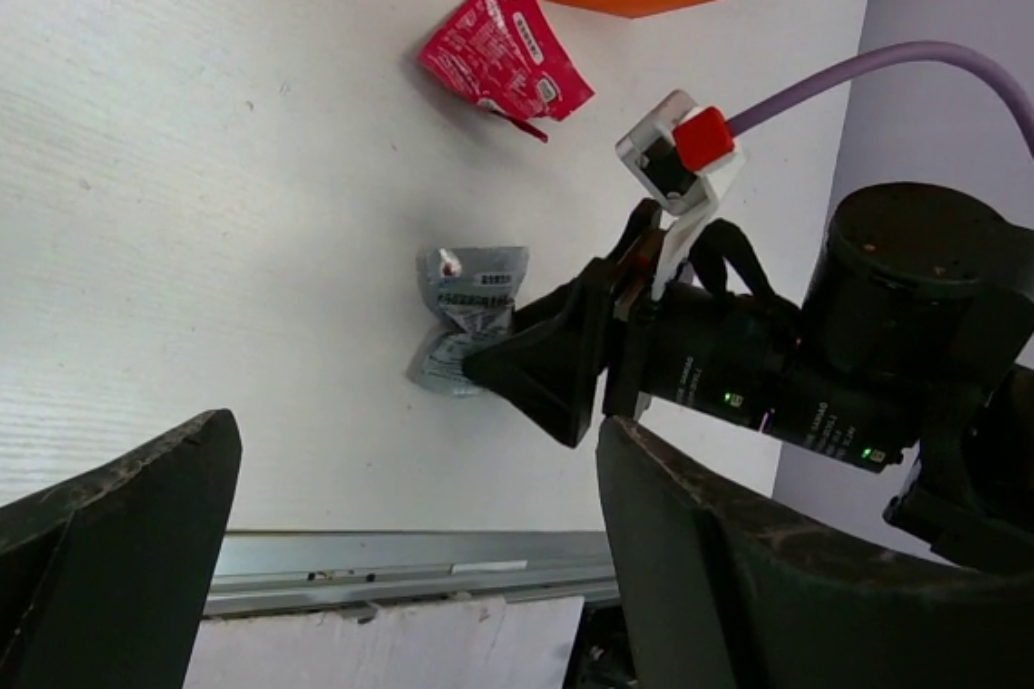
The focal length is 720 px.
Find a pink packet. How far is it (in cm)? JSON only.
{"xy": [503, 60], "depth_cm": 39.2}
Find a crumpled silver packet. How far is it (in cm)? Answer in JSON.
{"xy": [472, 310], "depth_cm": 39.8}
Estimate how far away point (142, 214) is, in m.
0.286
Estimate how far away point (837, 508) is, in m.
0.761
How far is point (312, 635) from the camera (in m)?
0.365
